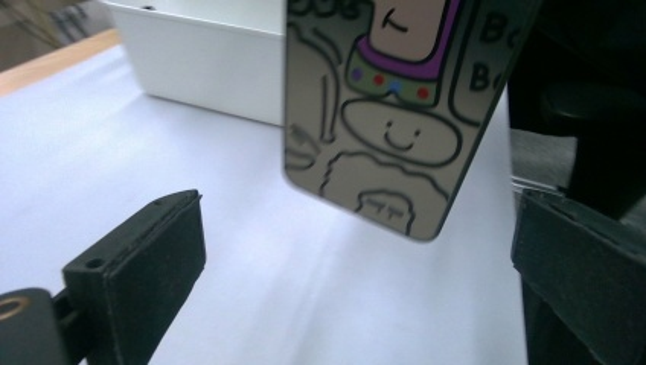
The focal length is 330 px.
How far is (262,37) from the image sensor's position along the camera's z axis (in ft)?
0.861

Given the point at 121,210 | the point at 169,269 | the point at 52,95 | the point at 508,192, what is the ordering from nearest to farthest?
the point at 169,269, the point at 121,210, the point at 508,192, the point at 52,95

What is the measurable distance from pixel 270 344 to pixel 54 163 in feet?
0.789

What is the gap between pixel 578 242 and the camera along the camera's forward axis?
7.2 centimetres

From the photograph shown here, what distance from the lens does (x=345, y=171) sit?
0.466ft

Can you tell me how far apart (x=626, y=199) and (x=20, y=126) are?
63.9 centimetres

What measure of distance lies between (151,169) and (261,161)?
9.1 centimetres

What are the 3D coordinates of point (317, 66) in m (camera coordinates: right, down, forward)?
(-0.002, -0.044, 0.126)

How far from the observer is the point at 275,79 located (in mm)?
287

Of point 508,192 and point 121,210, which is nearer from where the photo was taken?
point 121,210

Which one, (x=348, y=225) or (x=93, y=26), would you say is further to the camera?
(x=93, y=26)

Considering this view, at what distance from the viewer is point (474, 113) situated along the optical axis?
0.107 meters

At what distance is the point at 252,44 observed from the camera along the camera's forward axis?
27.0cm

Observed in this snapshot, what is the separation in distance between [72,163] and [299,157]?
235 millimetres

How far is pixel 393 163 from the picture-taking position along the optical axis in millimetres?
130

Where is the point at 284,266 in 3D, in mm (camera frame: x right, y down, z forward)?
(-26, 55, 217)

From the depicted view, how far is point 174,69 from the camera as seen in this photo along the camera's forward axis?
31.3cm

